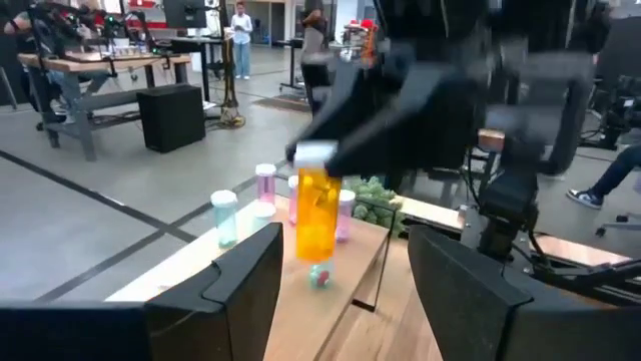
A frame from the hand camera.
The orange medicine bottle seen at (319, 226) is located 0.053 m from the end effector's fingertips.
